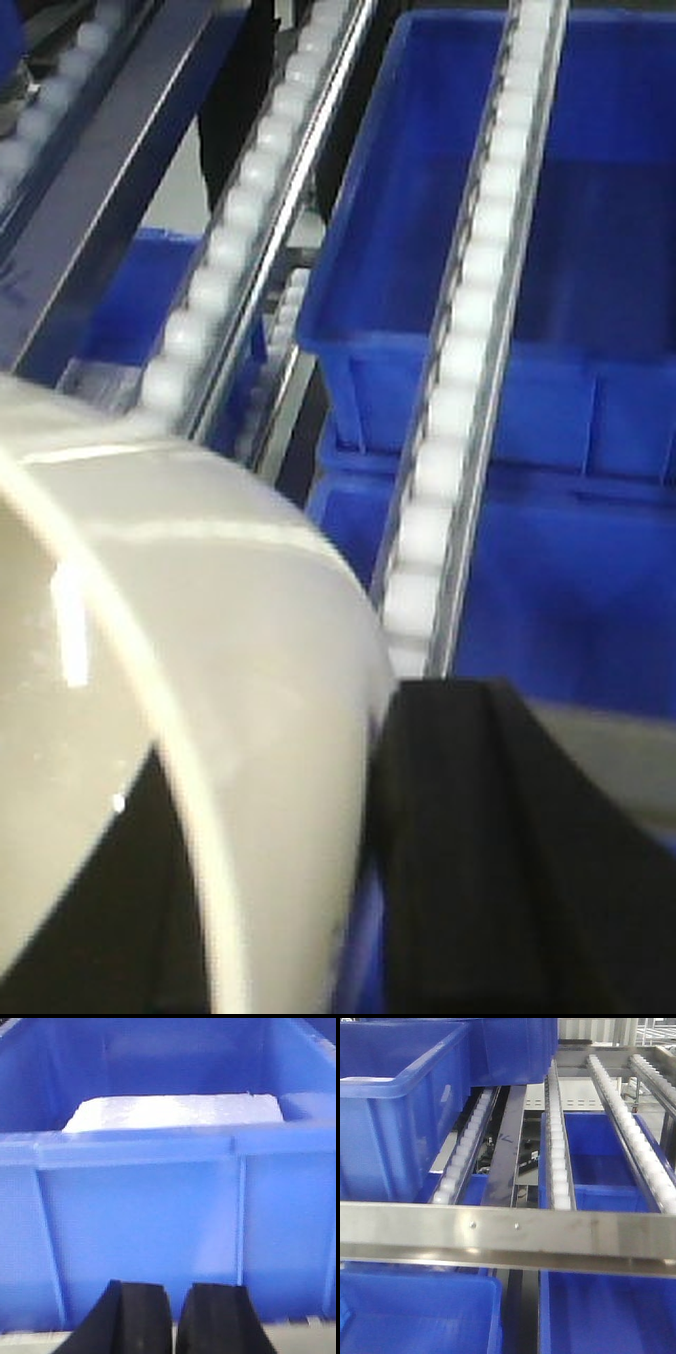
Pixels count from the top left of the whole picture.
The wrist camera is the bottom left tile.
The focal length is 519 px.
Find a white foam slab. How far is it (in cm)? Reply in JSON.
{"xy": [173, 1114], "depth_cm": 60.2}
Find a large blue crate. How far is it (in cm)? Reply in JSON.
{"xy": [142, 1177], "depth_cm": 35.3}
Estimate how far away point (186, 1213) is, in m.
0.37
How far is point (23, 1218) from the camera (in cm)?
36.9
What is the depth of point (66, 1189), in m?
0.36
